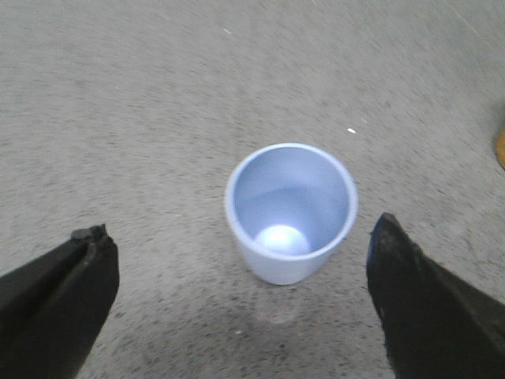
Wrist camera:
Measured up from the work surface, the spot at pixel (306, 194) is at 6.4 centimetres.
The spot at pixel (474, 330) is 24.3 centimetres above the work surface.
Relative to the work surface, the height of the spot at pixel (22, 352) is 24.1 centimetres.
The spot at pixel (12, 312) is 24.7 centimetres above the work surface.
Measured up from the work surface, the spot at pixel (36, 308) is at 24.1 centimetres.
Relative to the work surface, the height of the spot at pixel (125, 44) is 0.0 centimetres.
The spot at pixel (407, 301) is 22.5 centimetres above the work surface.
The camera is 31.5 centimetres above the work surface.
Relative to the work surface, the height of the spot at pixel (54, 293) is 23.8 centimetres.
